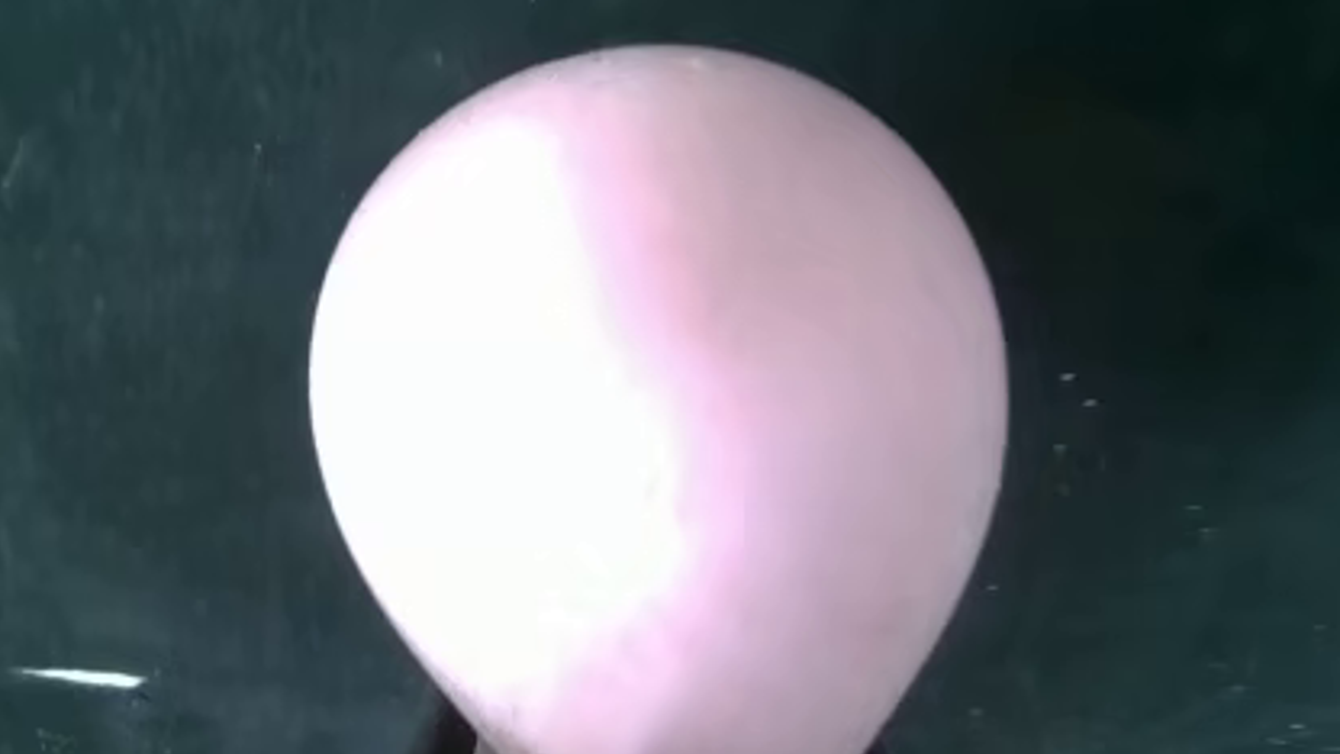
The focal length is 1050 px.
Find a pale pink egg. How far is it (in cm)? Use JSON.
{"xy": [658, 443], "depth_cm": 7.3}
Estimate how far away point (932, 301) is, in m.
0.08
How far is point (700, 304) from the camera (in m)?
0.07
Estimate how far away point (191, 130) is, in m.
0.10
